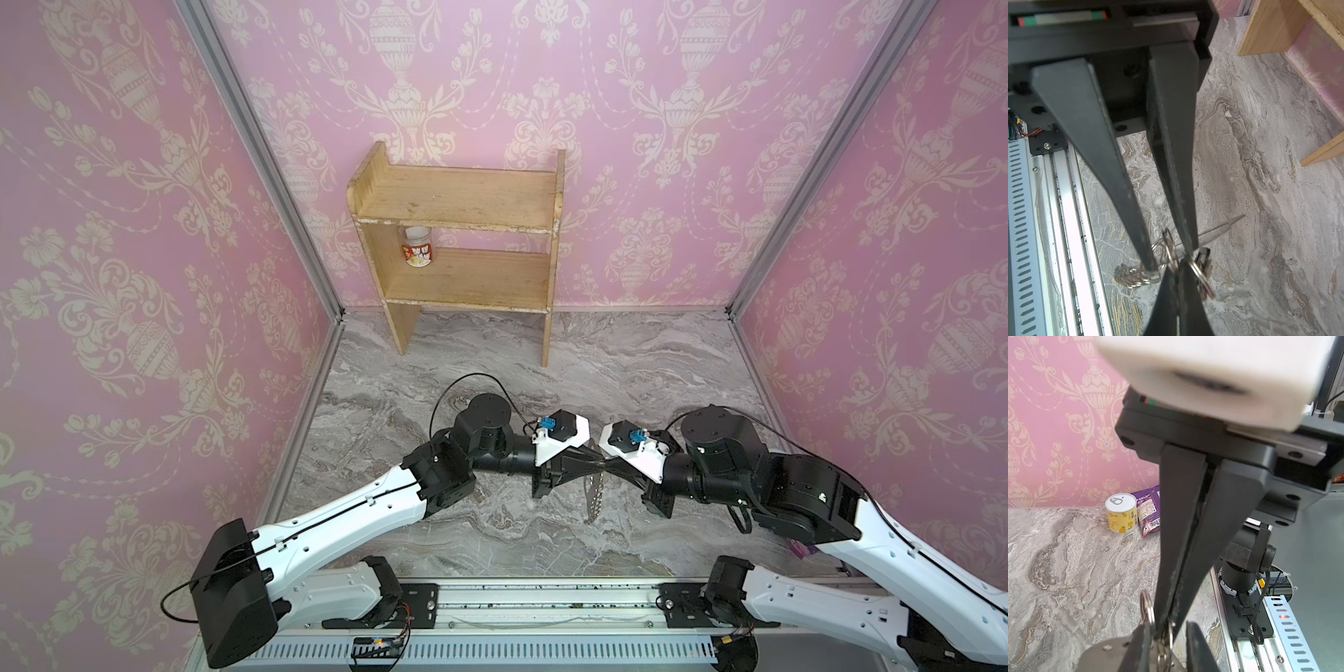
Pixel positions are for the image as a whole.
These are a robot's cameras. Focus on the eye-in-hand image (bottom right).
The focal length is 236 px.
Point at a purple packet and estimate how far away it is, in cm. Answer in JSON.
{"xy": [1147, 509], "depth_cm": 60.1}
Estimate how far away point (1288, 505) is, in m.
0.131
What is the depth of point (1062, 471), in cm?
67.7
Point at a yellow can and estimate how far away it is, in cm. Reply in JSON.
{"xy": [1121, 514], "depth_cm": 54.8}
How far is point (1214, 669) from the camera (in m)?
0.069
